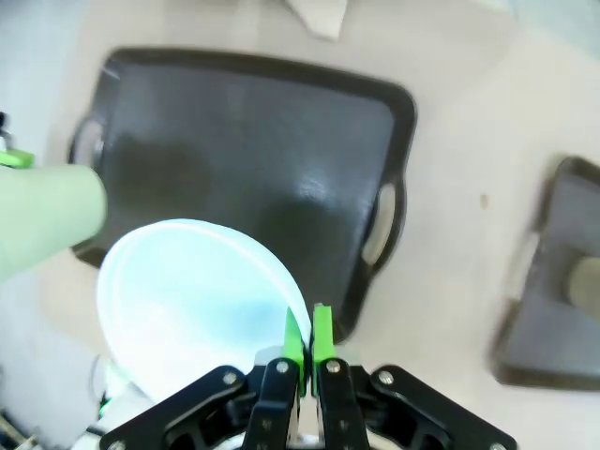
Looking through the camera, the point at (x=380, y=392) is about 3.7 in away.
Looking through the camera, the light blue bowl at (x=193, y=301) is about 6.5 in away.
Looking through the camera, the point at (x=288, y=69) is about 13.0 in away.
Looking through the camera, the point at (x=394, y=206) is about 12.9 in away.
